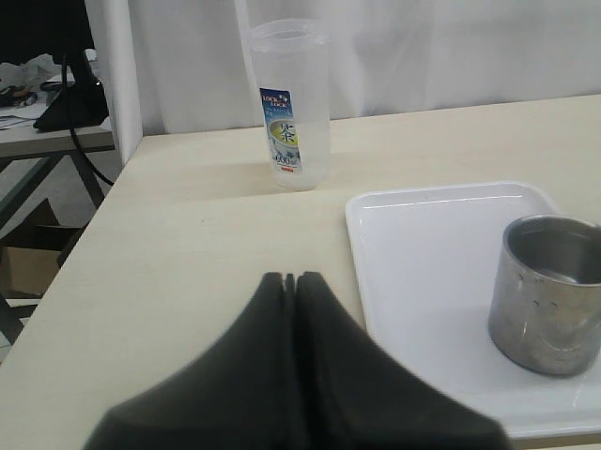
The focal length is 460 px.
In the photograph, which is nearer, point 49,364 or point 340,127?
point 49,364

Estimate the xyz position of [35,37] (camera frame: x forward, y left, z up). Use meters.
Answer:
(0.878, 0.495, 0.314)

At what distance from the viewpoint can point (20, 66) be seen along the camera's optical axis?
0.977 m

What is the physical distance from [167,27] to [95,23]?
8.6cm

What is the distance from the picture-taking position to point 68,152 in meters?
0.753

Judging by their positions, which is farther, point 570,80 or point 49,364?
point 570,80

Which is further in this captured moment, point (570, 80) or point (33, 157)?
point (33, 157)

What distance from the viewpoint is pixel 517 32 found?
623 millimetres

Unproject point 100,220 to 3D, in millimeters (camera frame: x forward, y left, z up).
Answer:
(508, 217, -18)

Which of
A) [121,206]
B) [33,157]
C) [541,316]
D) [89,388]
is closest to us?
[541,316]

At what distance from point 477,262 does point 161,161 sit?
41.4 cm

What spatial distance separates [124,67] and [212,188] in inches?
8.16

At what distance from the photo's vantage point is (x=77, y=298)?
406 millimetres

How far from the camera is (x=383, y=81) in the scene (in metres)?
0.654

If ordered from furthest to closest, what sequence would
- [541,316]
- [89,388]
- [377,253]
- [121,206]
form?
[121,206] → [377,253] → [89,388] → [541,316]

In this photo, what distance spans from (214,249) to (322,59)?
21.3 cm

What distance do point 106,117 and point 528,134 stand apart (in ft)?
2.071

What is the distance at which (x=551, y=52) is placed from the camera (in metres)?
0.638

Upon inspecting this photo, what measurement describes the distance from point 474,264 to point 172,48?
1.526ft

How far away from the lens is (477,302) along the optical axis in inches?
14.09

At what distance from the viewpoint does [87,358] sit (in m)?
0.350

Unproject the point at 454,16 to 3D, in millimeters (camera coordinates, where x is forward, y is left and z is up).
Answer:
(609, -203, 245)

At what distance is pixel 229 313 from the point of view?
373 millimetres
